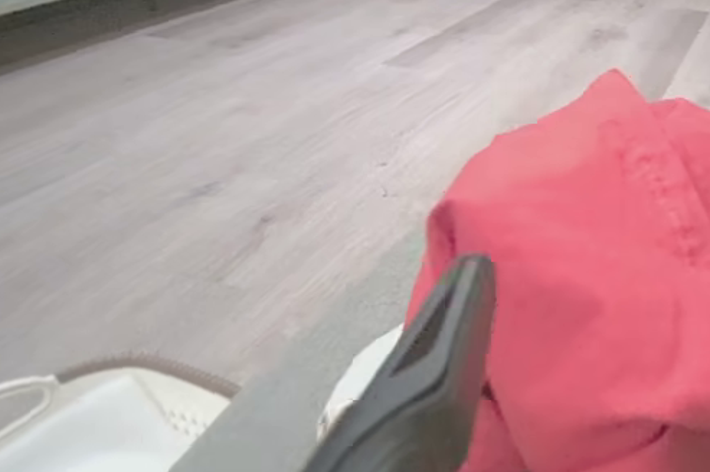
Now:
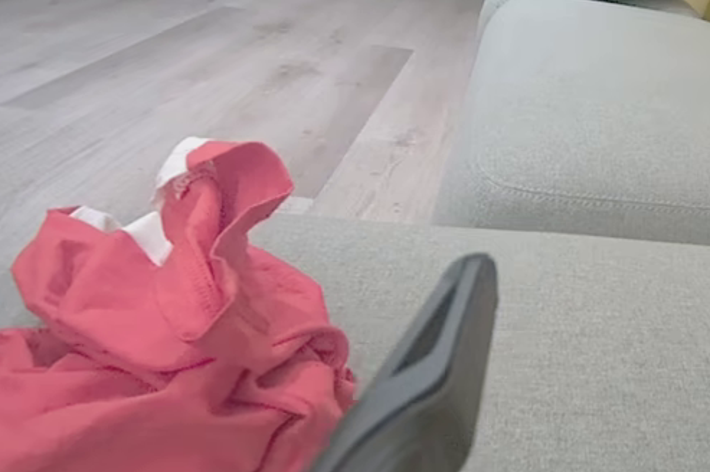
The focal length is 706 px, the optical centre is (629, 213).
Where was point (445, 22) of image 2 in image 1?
out of view
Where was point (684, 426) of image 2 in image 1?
out of view
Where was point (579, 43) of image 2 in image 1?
out of view
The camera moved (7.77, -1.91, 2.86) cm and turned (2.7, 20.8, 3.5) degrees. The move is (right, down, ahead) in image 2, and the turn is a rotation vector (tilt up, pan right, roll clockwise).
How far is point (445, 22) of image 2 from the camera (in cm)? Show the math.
Match in image 1: out of view, so can't triangulate
Depth ~ 282.0 cm
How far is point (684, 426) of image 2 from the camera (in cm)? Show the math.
Match in image 1: out of view, so can't triangulate
Depth ~ 32.0 cm
